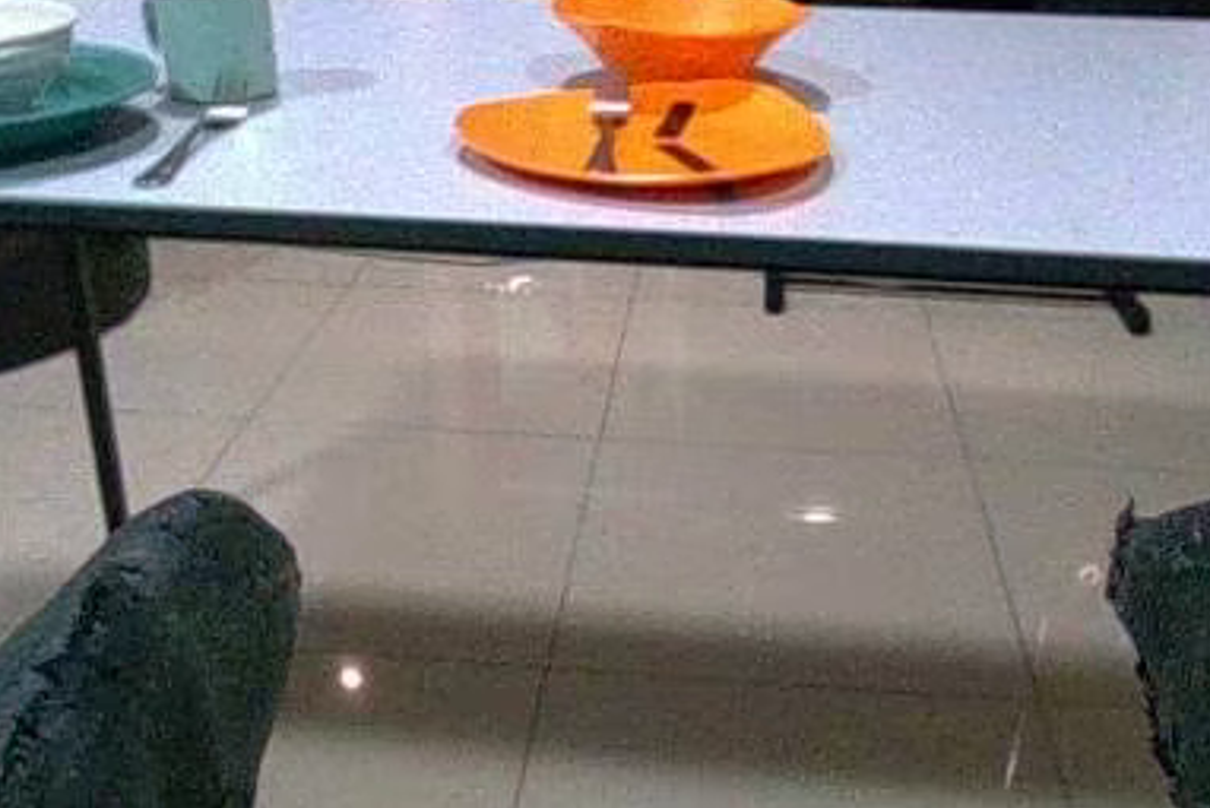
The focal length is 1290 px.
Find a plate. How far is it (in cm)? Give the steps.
Pixel: (742, 128)
Edges: (468, 148), (822, 126)
Size in the image = sqrt((822 - 468)**2 + (148 - 126)**2) = 355 px
Actual size ~ 20.8 cm
Depth = focal length * actual size / size in the image = 1290 * 20.8 / 355 = 75.6 cm
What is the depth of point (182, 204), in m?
0.66
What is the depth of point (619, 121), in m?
0.78
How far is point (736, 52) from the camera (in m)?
0.81
